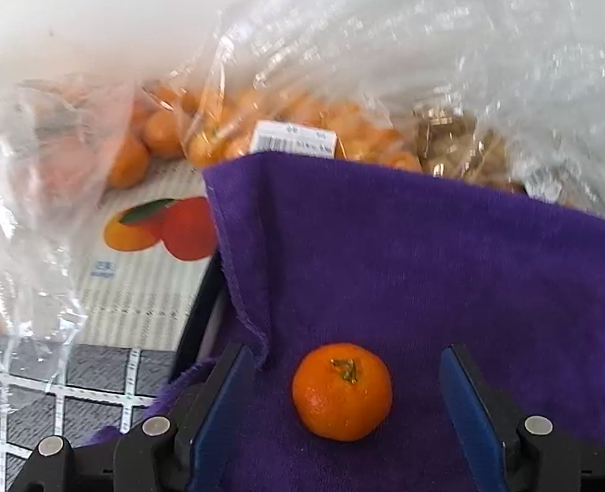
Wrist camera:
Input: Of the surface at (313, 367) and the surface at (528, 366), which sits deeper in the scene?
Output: the surface at (528, 366)
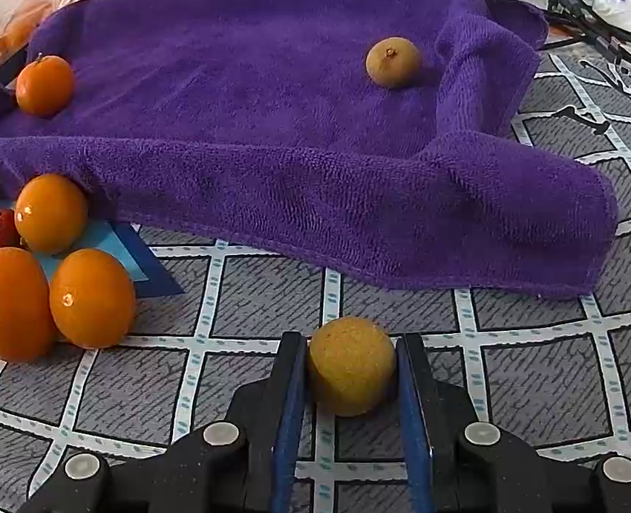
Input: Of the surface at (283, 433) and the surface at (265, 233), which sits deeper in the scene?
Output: the surface at (265, 233)
